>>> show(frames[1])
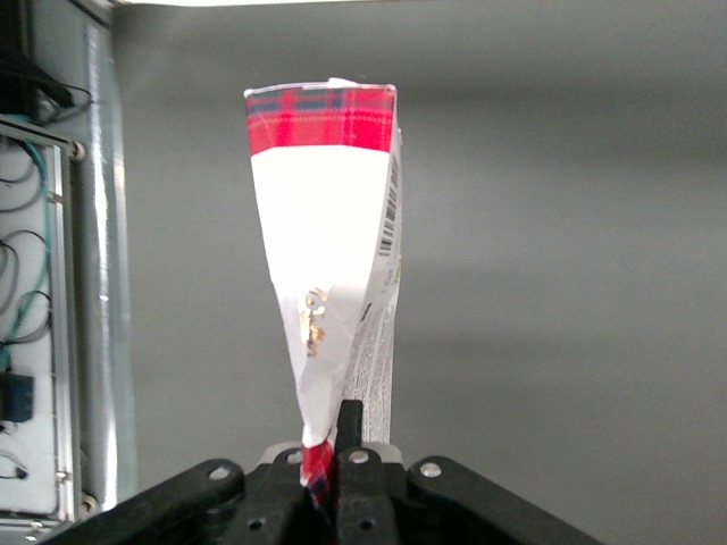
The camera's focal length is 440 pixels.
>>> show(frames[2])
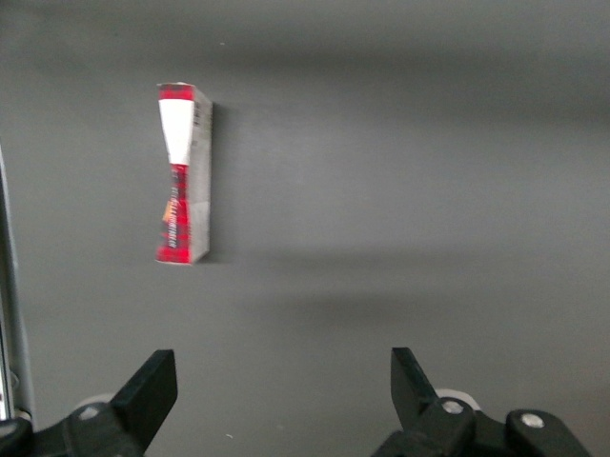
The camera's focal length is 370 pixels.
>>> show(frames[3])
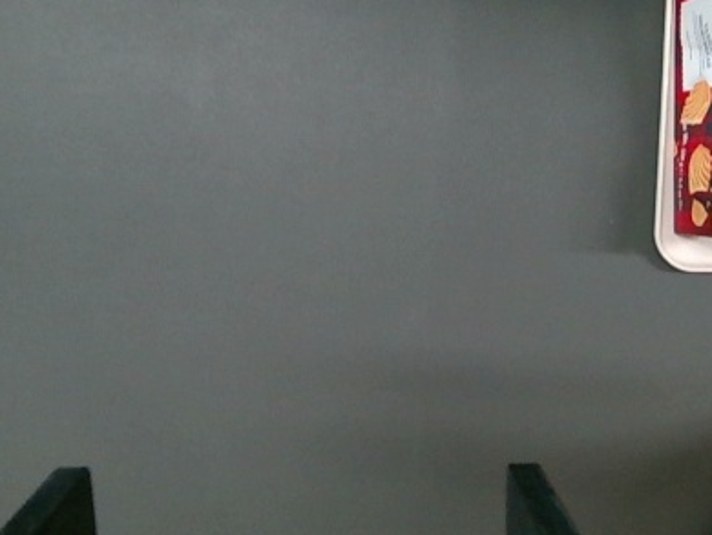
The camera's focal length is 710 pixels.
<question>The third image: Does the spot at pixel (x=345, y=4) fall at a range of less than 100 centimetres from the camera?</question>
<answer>yep</answer>
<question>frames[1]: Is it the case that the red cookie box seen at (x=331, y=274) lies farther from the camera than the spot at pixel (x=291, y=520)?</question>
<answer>yep</answer>
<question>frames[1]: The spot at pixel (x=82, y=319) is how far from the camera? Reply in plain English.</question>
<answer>The distance from the camera to the spot at pixel (x=82, y=319) is 59.1 centimetres.</answer>
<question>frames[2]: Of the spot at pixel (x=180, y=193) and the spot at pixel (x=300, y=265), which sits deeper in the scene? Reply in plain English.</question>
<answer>Measured from the camera, the farther of the spot at pixel (x=180, y=193) and the spot at pixel (x=300, y=265) is the spot at pixel (x=300, y=265).</answer>
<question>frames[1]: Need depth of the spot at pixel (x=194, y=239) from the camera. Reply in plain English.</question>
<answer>In camera coordinates, the spot at pixel (x=194, y=239) has a depth of 58.5 centimetres.</answer>
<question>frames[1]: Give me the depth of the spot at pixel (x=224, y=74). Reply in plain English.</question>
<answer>The camera's distance to the spot at pixel (x=224, y=74) comes out to 56.6 centimetres.</answer>
